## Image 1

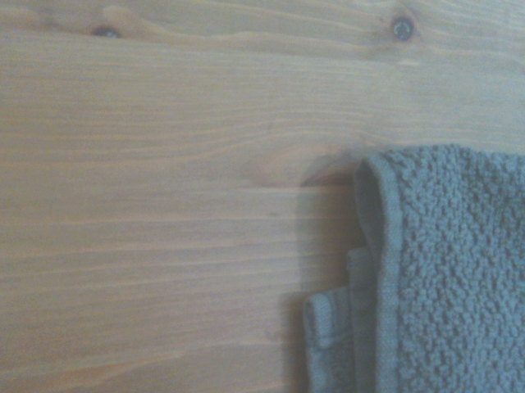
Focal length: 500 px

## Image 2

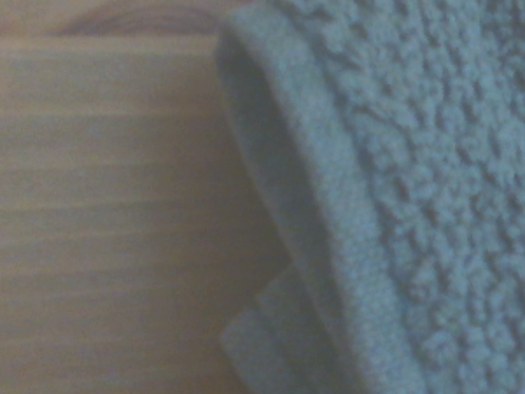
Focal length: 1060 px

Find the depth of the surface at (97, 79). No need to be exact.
15 centimeters.
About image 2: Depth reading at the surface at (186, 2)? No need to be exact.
15 centimeters.
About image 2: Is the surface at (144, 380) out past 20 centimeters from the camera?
No.
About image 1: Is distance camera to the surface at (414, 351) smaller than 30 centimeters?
Yes.
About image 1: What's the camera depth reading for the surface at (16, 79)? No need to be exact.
14 centimeters.
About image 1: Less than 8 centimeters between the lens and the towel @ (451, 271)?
No.
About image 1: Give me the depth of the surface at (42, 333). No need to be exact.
13 centimeters.
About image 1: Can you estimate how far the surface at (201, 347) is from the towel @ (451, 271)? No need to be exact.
9 centimeters.
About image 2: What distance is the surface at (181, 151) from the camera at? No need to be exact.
15 centimeters.
